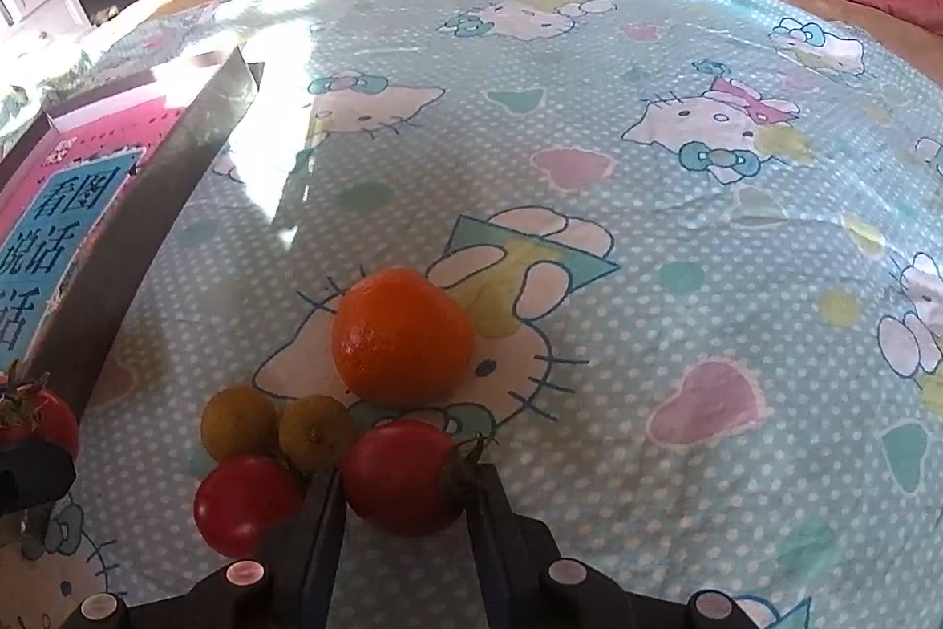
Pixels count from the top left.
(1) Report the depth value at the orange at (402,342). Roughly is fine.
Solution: 13cm.
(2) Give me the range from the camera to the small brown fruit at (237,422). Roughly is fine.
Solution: 14cm.
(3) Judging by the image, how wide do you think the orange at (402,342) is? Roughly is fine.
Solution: 4cm.
